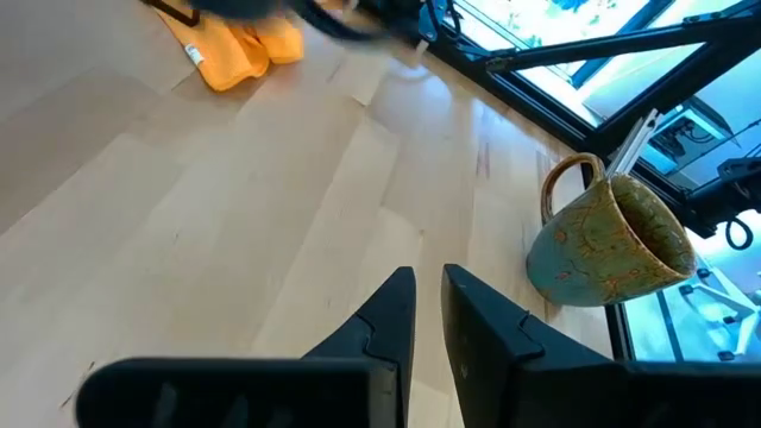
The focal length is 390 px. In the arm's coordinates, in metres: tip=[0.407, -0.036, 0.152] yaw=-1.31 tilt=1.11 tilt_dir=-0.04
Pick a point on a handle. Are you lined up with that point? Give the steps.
Handle: at (583, 158)
Where the gripper would land if it went straight down: (263, 403)
Error right in the picture ≈ 0.237 m
Error up in the picture ≈ 0.224 m
Picture right, in the arm's axes = (cos(yaw), sin(yaw)) = (cos(-1.31), sin(-1.31)) = (0.258, -0.966)
Picture up, in the arm's axes = (-sin(yaw), cos(yaw)) = (0.966, 0.258)
Move = error right × picture right + error up × picture up = 0.237 × (0.258, -0.966) + 0.224 × (0.966, 0.258) = (0.278, -0.171) m
Goal = tip + move = (0.407, -0.036) + (0.278, -0.171) = (0.685, -0.207) m
Length of the move = √(0.278² + (-0.171)²) = 0.326 m
Lined up (within 0.02 m)? 0.326 ≥ 0.02, so no
